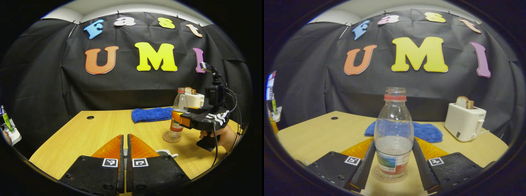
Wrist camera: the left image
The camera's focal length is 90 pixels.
> Let me know the depth of the surface at x=135, y=97. (in meters)
0.679 meters
> How far off is the surface at x=97, y=140 from whoever took this picture (meters)?
0.302 meters
> Could you estimate how far the surface at x=113, y=134 is from the camera (meters)?
0.361 meters
> What is the true 3D distance from the surface at x=113, y=134 to the surface at x=95, y=104 (meters)?
0.409 meters
> How much distance separates the camera from the surface at x=136, y=130 (meters)?
0.398 meters
> Less than 0.3 meters from the camera: is that where the surface at x=95, y=104 is?
nope
> Tell me the distance from the camera to the surface at x=55, y=110. (in meters)
0.522 meters
